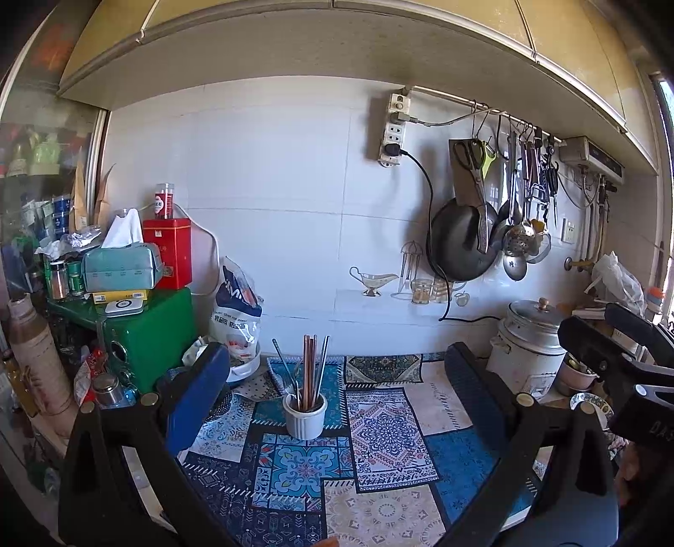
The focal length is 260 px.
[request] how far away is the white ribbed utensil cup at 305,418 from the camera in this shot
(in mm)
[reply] about 454 mm
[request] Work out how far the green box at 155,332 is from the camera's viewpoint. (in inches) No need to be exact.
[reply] about 19 in
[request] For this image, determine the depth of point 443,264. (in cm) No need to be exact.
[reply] about 63 cm
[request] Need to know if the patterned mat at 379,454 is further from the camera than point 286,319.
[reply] no
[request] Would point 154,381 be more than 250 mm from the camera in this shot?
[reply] yes
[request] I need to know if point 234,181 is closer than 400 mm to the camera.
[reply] no
